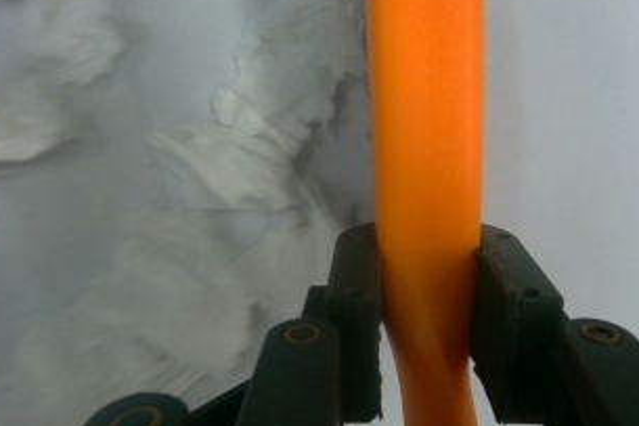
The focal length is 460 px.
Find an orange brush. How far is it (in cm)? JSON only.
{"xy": [428, 143], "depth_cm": 8.5}
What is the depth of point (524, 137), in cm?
17.1
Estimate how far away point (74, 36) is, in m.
0.131
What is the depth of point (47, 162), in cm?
13.2
